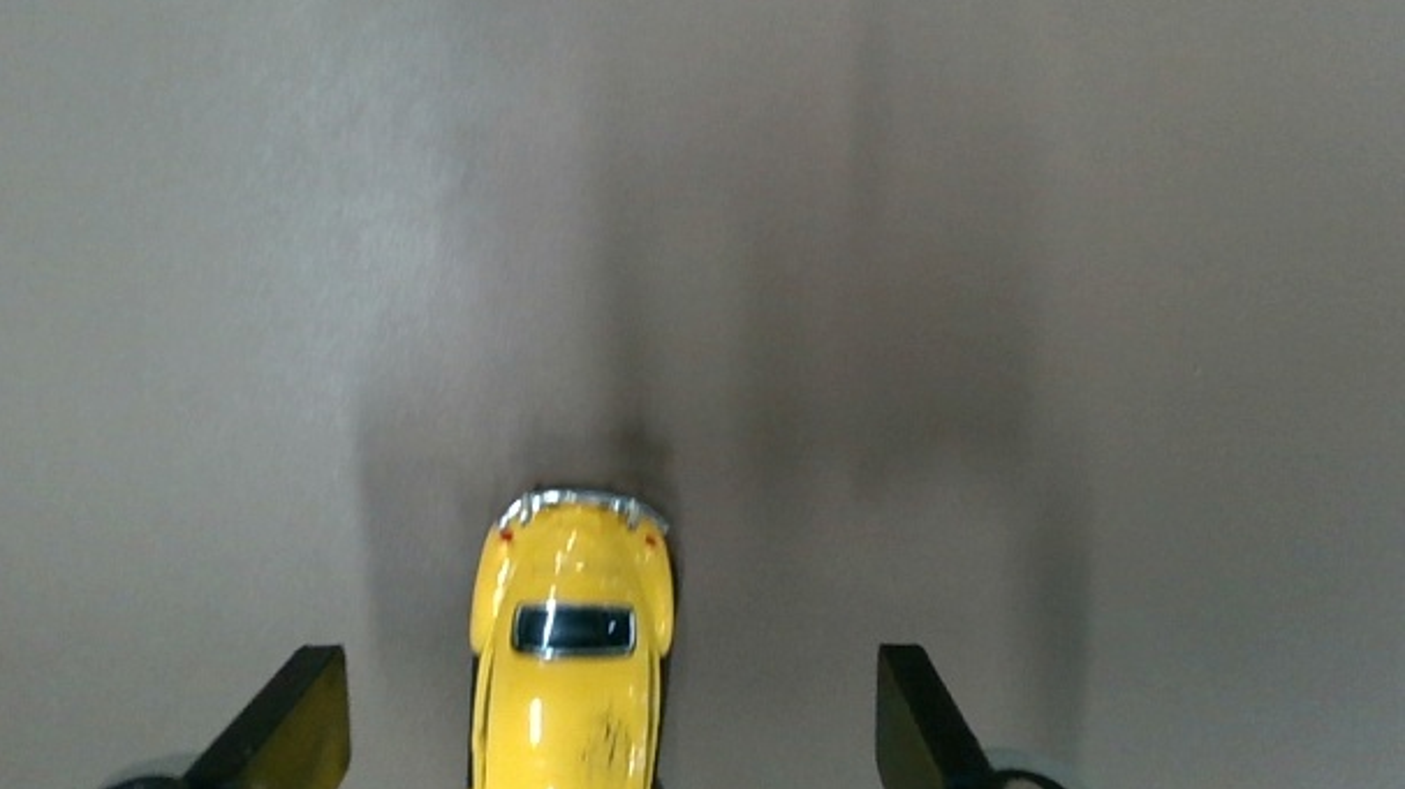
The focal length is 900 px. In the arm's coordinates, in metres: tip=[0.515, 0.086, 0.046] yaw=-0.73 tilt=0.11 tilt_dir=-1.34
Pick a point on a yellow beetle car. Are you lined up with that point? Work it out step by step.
Yellow beetle car: pixel (572, 699)
Going straight down, the gripper lands at: (611, 602)
Error right in the image ≈ -0.008 m
Error up in the image ≈ -0.017 m
Image right, in the arm's axes = (cos(yaw), sin(yaw)) = (cos(-0.73), sin(-0.73)) = (0.745, -0.667)
Image up, in the arm's axes = (-sin(yaw), cos(yaw)) = (0.667, 0.745)
Move = error right × image right + error up × image up = -0.008 × (0.745, -0.667) + (-0.017) × (0.667, 0.745) = (-0.017, -0.007) m
New position = tip + move = (0.515, 0.086) + (-0.017, -0.007) = (0.498, 0.079) m
Distance to move = √((-0.017)² + (-0.007)²) = 0.018 m
Lined up (within 0.02 m)? 0.018 < 0.02, so yes
